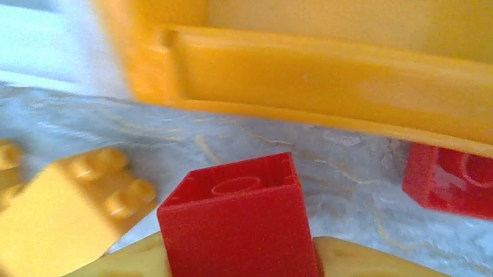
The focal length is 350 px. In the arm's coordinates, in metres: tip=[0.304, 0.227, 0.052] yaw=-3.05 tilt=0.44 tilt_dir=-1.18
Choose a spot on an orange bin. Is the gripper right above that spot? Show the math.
Orange bin: pixel (319, 80)
Going straight down, the gripper lands at: (253, 251)
Gap right in the image ≈ 0.018 m
Gap up in the image ≈ 0.045 m
Image right, in the arm's axes = (cos(yaw), sin(yaw)) = (cos(-3.05), sin(-3.05)) = (-0.996, -0.091)
Image up, in the arm's axes = (-sin(yaw), cos(yaw)) = (0.091, -0.996)
Move = gap right * image right + gap up * image up = 0.018 * (-0.996, -0.091) + 0.045 * (0.091, -0.996) = (-0.014, -0.046) m
Goal = tip + move = (0.304, 0.227) + (-0.014, -0.046) = (0.290, 0.181) m
Distance to move = sqrt((-0.014)^2 + (-0.046)^2) = 0.048 m
Lined up (within 0.02 m)? 0.048 >= 0.02, so no
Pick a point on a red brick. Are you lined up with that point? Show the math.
Red brick: pixel (242, 249)
Going straight down, the gripper lands at: (253, 251)
Gap right in the image ≈ 0.001 m
Gap up in the image ≈ 0.010 m
Image right, in the arm's axes = (cos(yaw), sin(yaw)) = (cos(-3.05), sin(-3.05)) = (-0.996, -0.091)
Image up, in the arm's axes = (-sin(yaw), cos(yaw)) = (0.091, -0.996)
Move = gap right * image right + gap up * image up = 0.001 * (-0.996, -0.091) + 0.010 * (0.091, -0.996) = (0.000, -0.010) m
Goal = tip + move = (0.304, 0.227) + (0.000, -0.010) = (0.304, 0.217) m
Distance to move = sqrt(0.000^2 + (-0.010)^2) = 0.010 m
Lined up (within 0.02 m)? 0.010 < 0.02, so yes
